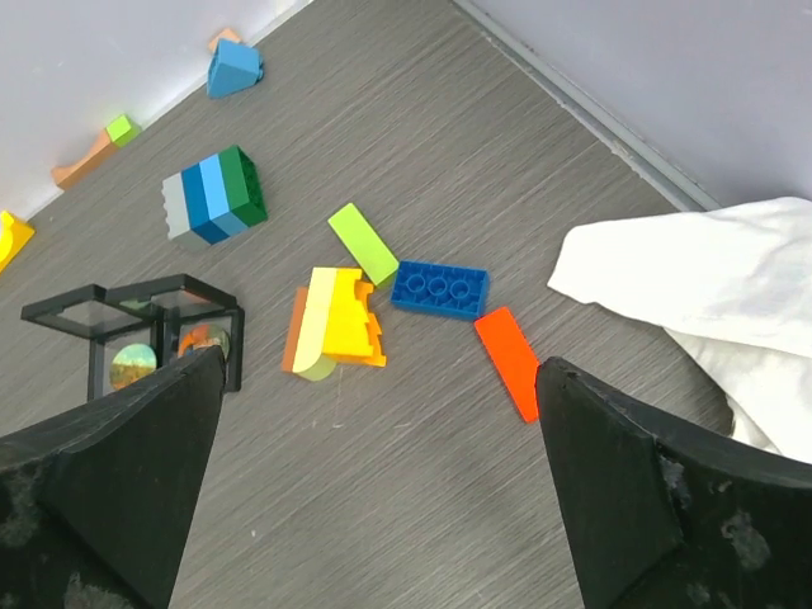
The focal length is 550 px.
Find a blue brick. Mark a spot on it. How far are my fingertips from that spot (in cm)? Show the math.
Where the fingertips would meet: at (376, 368), depth ≈ 14.9 cm
Blue brick: at (434, 288), depth ≈ 38.8 cm
Forward = object depth − fingertip depth = 38.8 − 14.9 = 23.9 cm
Right of the fingertips ≈ 3.6 cm
Down from the fingertips ≈ -2.9 cm
Total distance = √(forward² + right² + down²) = √(23.9² + 3.6² + (-2.9)²) = 24.3 cm
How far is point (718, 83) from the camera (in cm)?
31.8
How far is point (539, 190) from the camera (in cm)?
40.9
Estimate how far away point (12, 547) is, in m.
0.067
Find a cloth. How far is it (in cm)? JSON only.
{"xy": [782, 292], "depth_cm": 29.5}
